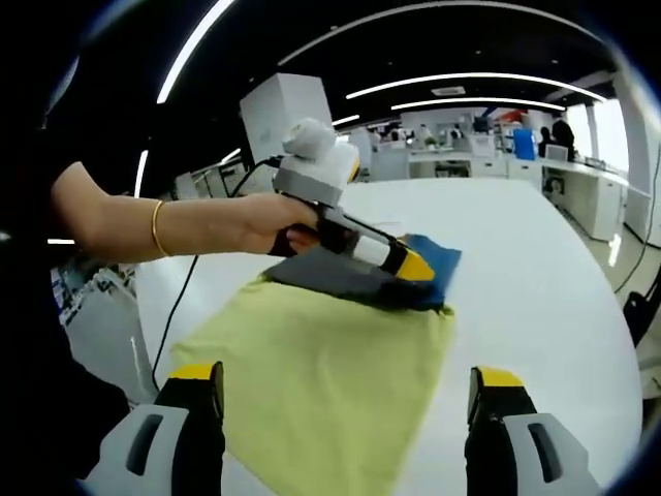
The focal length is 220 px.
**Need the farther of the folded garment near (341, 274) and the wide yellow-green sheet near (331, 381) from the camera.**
folded garment

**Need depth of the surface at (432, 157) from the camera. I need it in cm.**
215.3

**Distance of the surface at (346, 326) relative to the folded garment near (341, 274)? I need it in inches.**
4.6

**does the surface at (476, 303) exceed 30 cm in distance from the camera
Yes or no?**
No

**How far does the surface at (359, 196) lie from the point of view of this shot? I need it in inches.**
34.5

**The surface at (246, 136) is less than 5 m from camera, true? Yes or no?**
Yes

